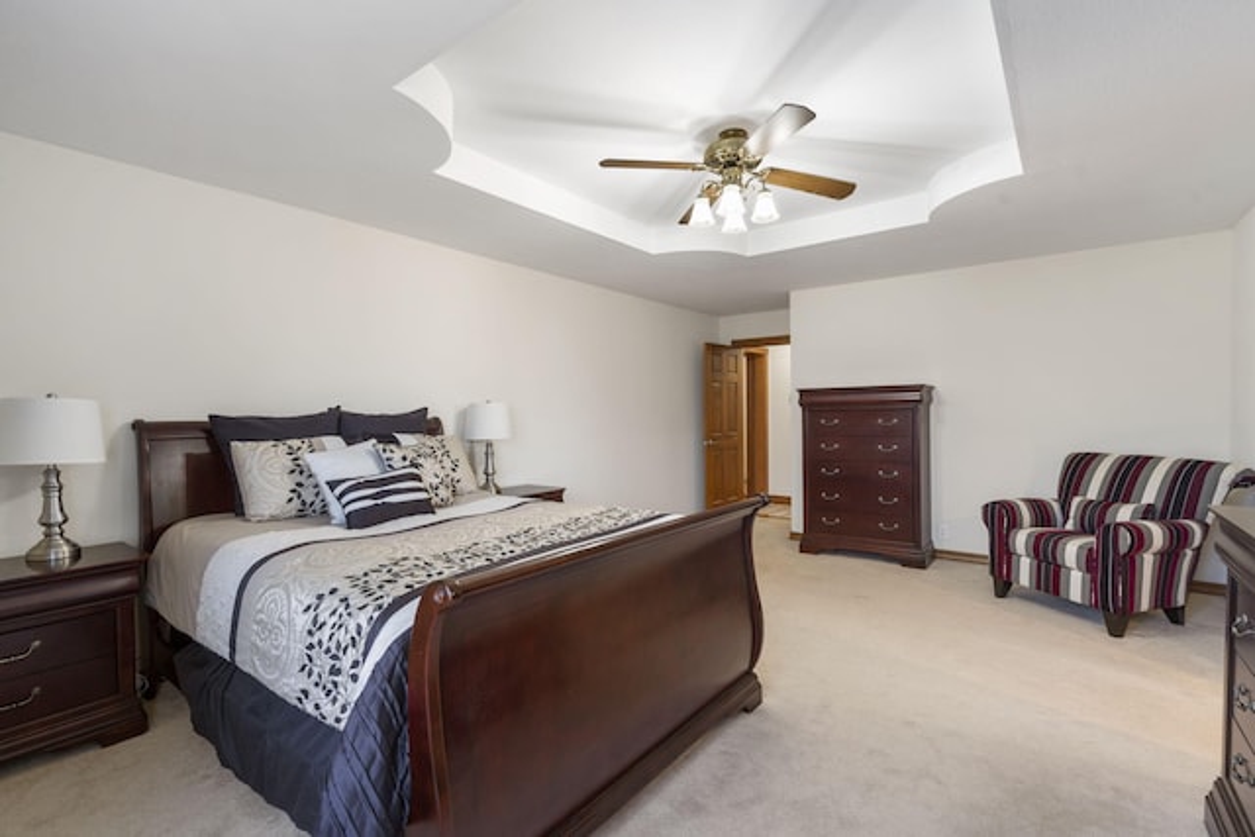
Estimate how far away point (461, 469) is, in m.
3.42
